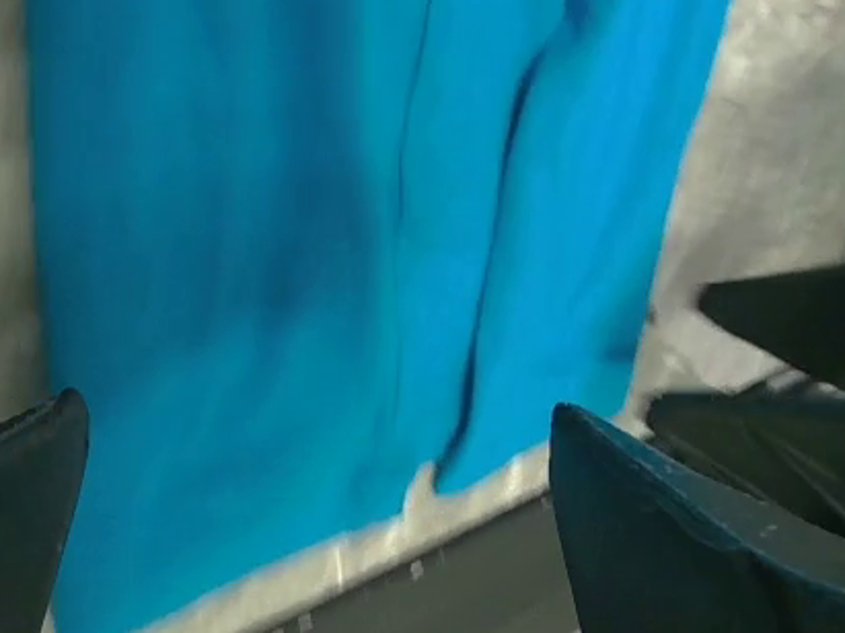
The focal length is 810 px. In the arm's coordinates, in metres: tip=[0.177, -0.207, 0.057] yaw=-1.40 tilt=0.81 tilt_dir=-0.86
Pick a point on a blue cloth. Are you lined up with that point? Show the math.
Blue cloth: pixel (371, 75)
Going straight down, the gripper lands at: (183, 326)
Offset right in the picture ≈ 0.053 m
Offset up in the picture ≈ 0.049 m
Picture right, in the arm's axes = (cos(yaw), sin(yaw)) = (cos(-1.40), sin(-1.40)) = (0.170, -0.985)
Picture up, in the arm's axes = (-sin(yaw), cos(yaw)) = (0.985, 0.170)
Move = offset right × picture right + offset up × picture up = 0.053 × (0.170, -0.985) + 0.049 × (0.985, 0.170) = (0.057, -0.044) m
Goal = tip + move = (0.177, -0.207) + (0.057, -0.044) = (0.234, -0.251) m
Length of the move = √(0.057² + (-0.044)²) = 0.072 m
Lined up (within 0.02 m)? 0.072 ≥ 0.02, so no
